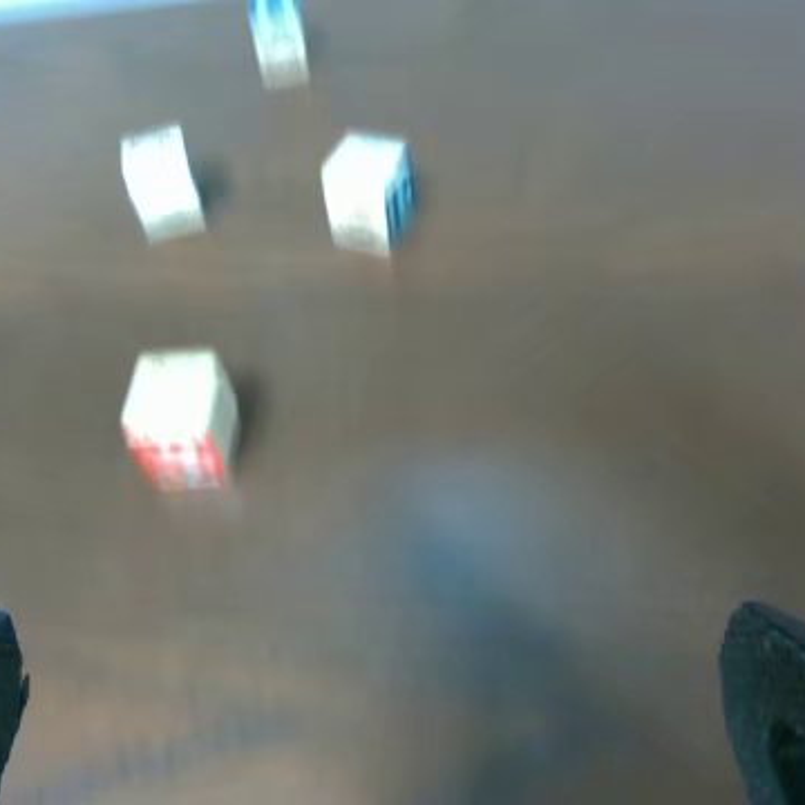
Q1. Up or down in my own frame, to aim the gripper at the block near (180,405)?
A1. The gripper should go down.

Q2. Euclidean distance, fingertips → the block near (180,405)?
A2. My estimate: 16.6 centimetres.

